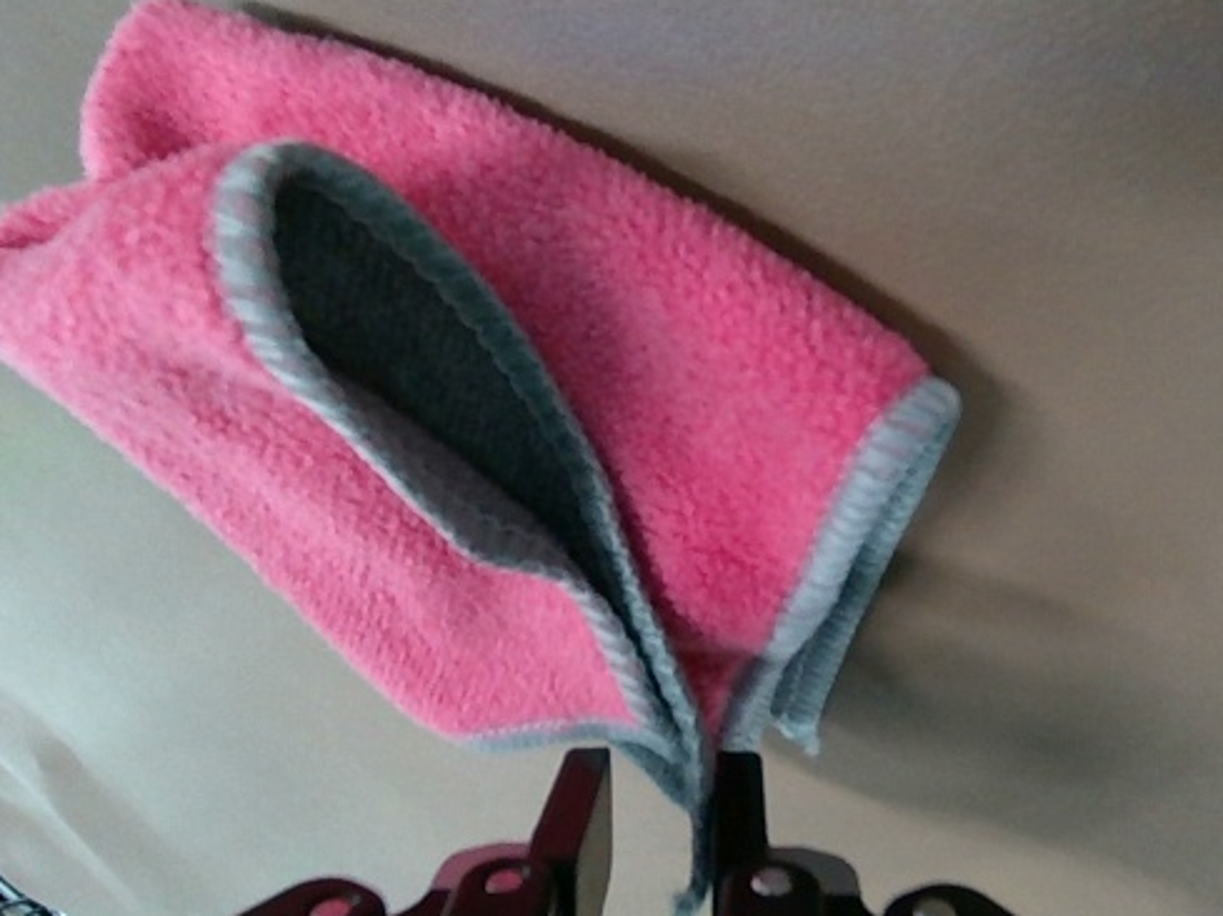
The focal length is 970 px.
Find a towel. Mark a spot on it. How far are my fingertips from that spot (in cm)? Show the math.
Where the fingertips would meet: at (665, 809), depth ≈ 16.4 cm
Towel: at (581, 466), depth ≈ 12.6 cm
Ahead = object depth − fingertip depth = 12.6 − 16.4 = -3.8 cm
Right of the fingertips ≈ -0.8 cm
Down from the fingertips ≈ -5.8 cm
Total distance = √(ahead² + right² + down²) = √((-3.8)² + (-0.8)² + (-5.8)²) = 7.0 cm
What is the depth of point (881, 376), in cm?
10.8
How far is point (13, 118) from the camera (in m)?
0.201
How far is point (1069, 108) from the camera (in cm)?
9.5
